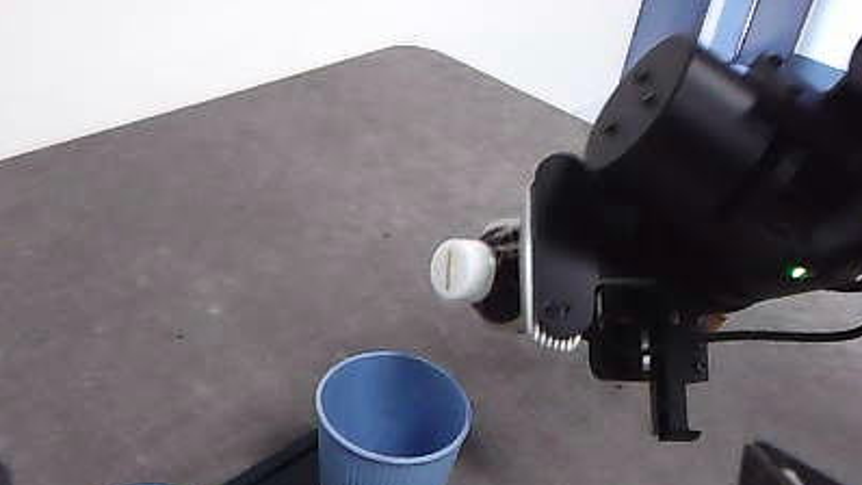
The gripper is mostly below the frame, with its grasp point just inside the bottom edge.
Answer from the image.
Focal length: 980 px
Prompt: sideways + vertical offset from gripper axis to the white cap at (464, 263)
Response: Right by 40 mm, then down by 102 mm.

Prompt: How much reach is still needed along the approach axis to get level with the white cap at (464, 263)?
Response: 328 mm.

